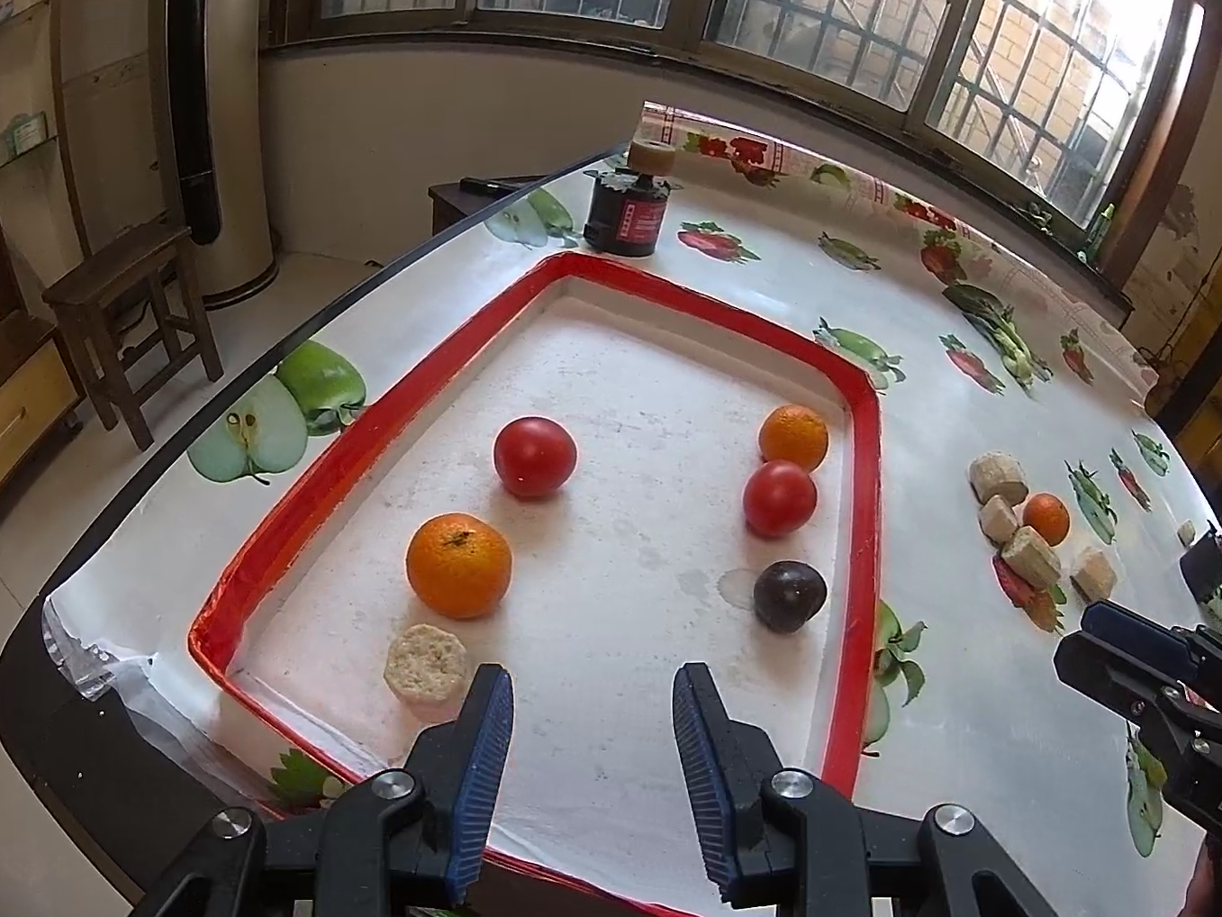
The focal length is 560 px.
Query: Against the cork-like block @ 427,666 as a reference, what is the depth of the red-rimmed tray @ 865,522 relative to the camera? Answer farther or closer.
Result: farther
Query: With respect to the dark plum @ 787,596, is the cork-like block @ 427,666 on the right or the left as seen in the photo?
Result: left
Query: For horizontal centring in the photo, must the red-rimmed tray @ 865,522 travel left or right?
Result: left
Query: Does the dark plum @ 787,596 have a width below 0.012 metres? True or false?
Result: false
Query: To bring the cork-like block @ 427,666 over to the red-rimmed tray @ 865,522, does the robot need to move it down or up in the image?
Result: up
